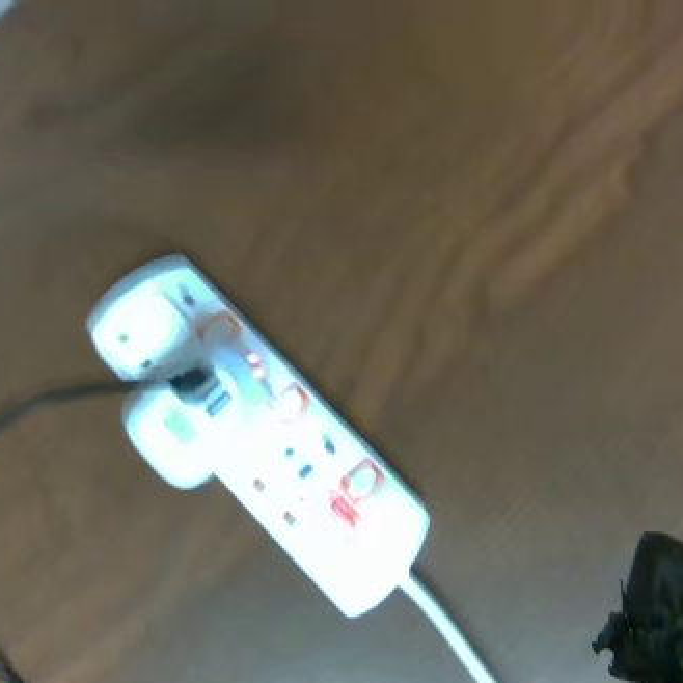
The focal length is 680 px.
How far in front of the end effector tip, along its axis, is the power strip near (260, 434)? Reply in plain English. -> Depth-wise, along the approach, the power strip near (260, 434) lies in front of the fingers by 23.2 centimetres.
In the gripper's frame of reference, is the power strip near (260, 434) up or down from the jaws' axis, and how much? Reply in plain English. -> The up/down move of the end effector in its own frame that lines it up with the power strip near (260, 434) is 10.4 centimetres down.
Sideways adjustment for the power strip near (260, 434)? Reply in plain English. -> Measured left/right from the fingertips, the power strip near (260, 434) sits 0.3 centimetres left.
